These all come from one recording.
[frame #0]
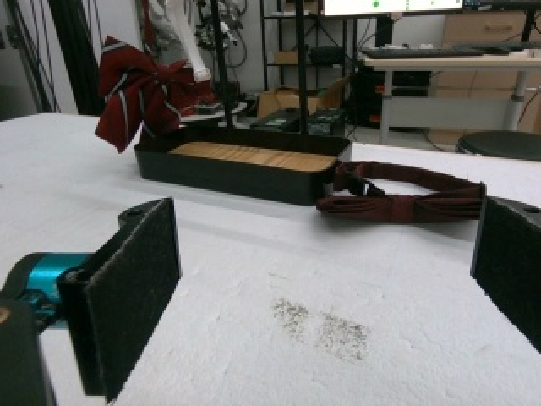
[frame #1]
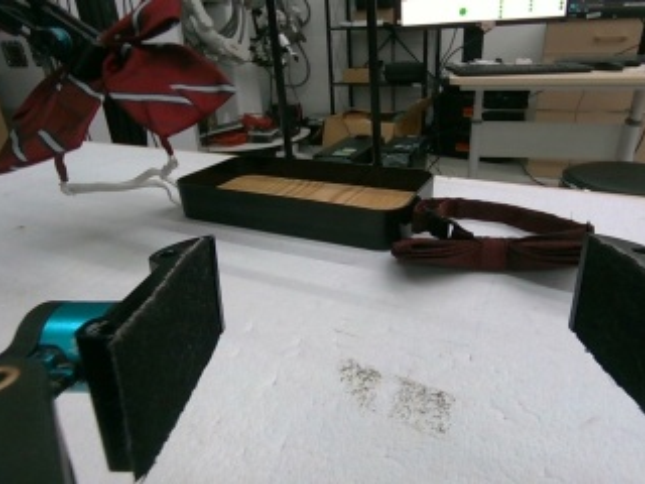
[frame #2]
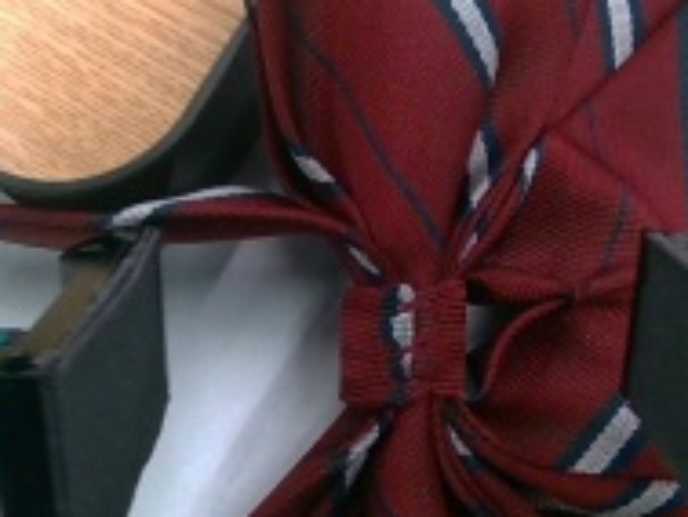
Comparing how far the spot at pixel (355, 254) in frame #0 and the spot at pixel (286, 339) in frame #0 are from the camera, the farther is the spot at pixel (355, 254) in frame #0.
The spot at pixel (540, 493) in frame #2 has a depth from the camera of 10.5cm.
